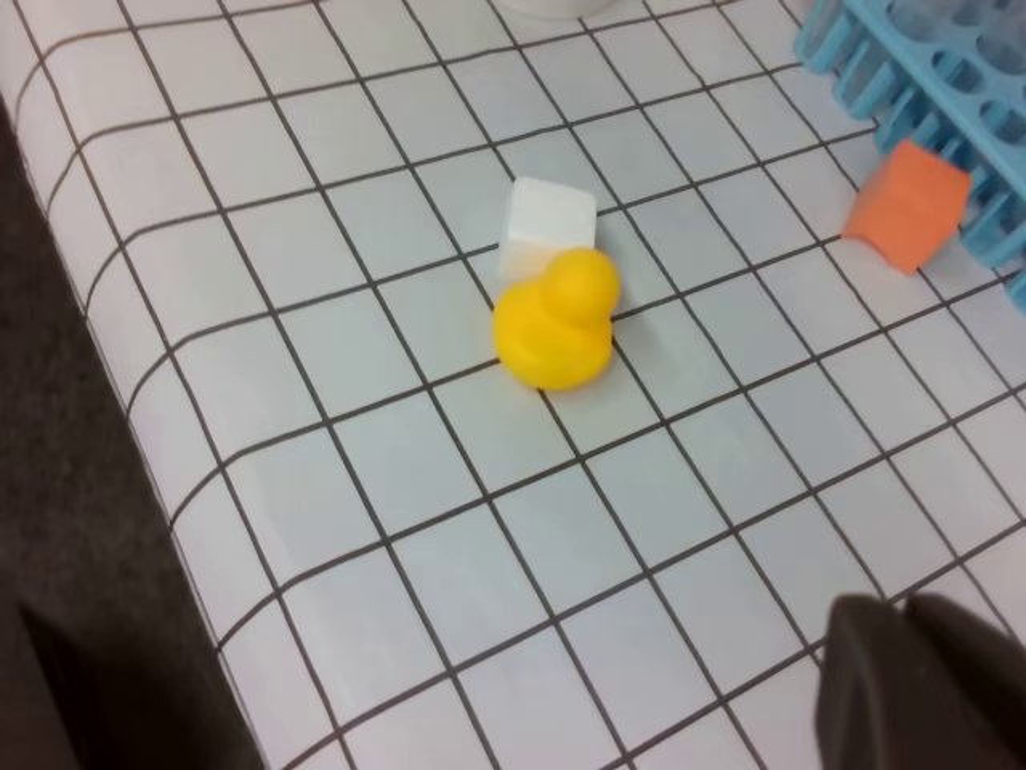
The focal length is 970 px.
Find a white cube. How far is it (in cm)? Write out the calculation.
Location: (545, 222)
Endpoints: (505, 228), (594, 234)
Apparent size = sqrt((594 - 505)**2 + (234 - 228)**2) = 89 px
True size ~ 3.4 cm
Depth = focal length * true size / apparent size = 970 * 3.4 / 89 = 37.1 cm
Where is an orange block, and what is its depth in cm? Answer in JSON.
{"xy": [909, 202], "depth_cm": 41.4}
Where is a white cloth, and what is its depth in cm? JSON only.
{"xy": [403, 514], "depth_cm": 32.6}
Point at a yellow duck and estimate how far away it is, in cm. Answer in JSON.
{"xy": [560, 321], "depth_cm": 34.5}
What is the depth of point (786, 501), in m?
0.364
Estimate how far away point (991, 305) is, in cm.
43.7
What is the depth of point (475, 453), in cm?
34.2
